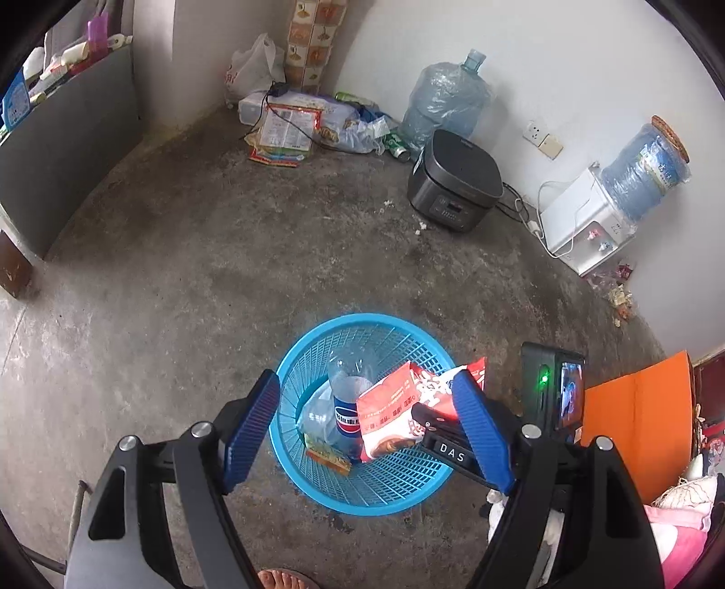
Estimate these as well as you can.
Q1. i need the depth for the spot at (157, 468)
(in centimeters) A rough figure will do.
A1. 6 centimeters

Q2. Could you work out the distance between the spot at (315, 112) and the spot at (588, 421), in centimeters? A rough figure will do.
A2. 135 centimeters

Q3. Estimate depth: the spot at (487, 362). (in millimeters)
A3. 646 millimeters

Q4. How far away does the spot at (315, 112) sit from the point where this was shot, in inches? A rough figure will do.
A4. 29 inches

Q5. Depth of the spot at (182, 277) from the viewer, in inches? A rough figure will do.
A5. 20 inches

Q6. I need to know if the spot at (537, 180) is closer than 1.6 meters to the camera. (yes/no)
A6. yes

